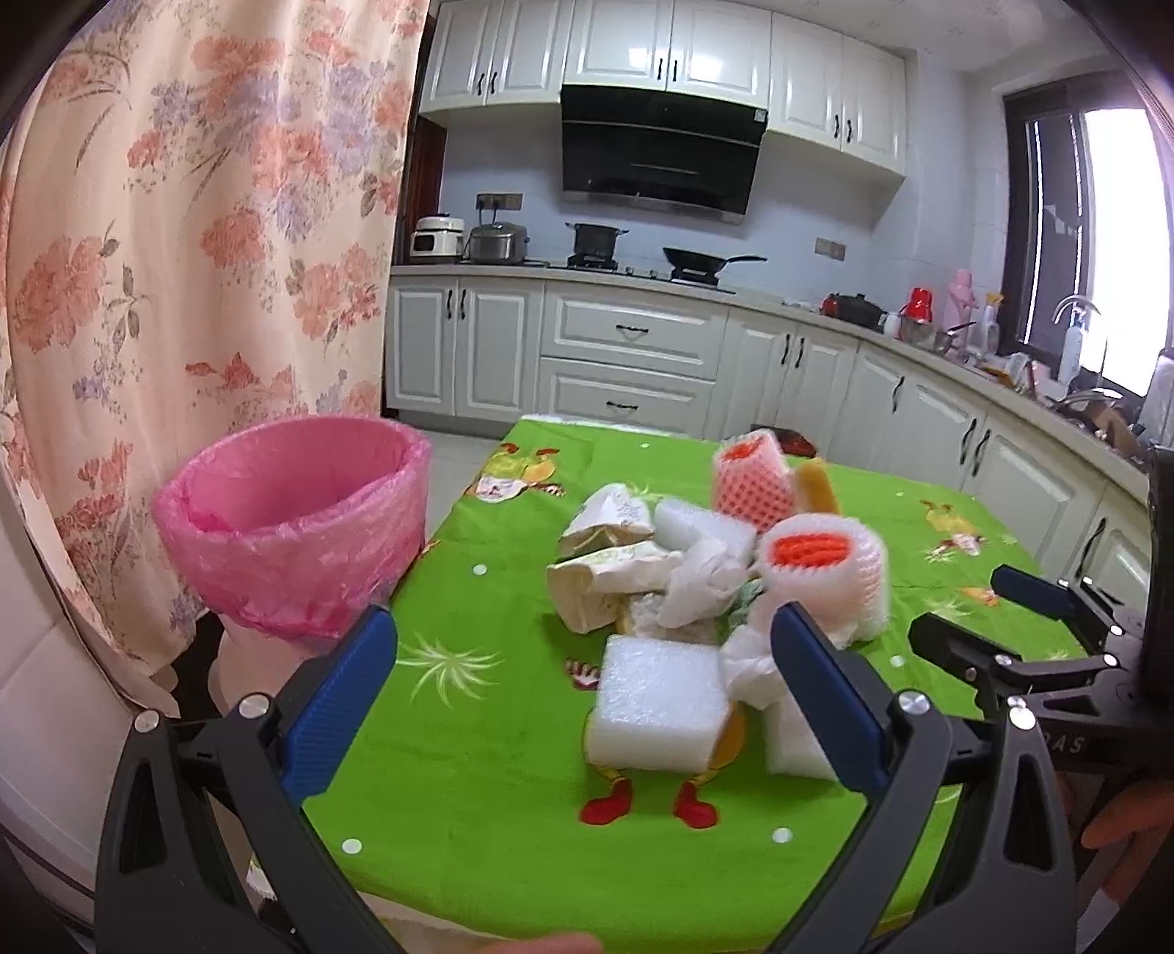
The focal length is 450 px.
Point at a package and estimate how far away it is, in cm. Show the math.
Position in the image: (613, 518)
Opposite edges: (569, 524), (647, 508)
Apparent size = √((647 − 569)² + (524 − 508)²) = 80 px
Actual size ≈ 6.7 cm
Depth = focal length × actual size ÷ apparent size = 450 × 6.7 ÷ 80 = 37.7 cm
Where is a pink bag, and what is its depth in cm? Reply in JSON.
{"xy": [283, 555], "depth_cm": 23.1}
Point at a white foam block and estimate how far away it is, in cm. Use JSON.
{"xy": [662, 707], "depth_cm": 20.1}
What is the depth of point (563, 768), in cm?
21.3
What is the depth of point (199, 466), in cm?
30.7
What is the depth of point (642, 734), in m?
0.195
